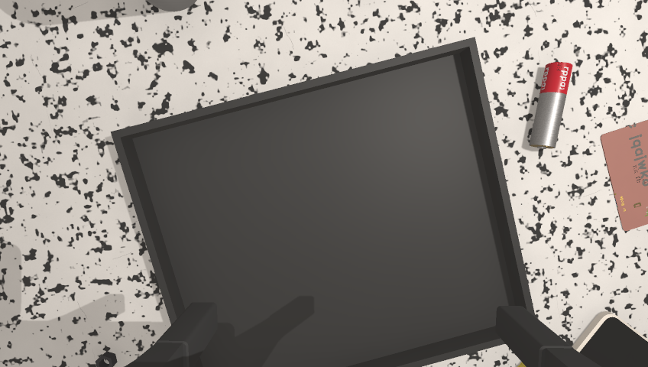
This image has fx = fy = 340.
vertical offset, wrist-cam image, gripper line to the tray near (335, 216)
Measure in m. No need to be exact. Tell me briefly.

Looks like 0.01 m up.

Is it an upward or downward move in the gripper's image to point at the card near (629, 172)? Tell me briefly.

Looks like up.

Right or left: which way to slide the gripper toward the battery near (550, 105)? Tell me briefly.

Right, as far as I can tell.

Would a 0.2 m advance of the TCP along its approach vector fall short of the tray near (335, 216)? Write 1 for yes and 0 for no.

0

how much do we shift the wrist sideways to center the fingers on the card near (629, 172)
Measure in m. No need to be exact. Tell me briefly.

0.24 m right, roughly.

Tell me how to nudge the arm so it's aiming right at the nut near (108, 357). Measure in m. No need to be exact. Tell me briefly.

You'd go 0.19 m left and 0.10 m down.

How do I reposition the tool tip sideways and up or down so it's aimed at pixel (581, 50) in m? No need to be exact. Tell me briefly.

0.19 m right and 0.15 m up should do it.

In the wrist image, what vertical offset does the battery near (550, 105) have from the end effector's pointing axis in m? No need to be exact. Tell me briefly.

That's 0.10 m up, gripper frame.

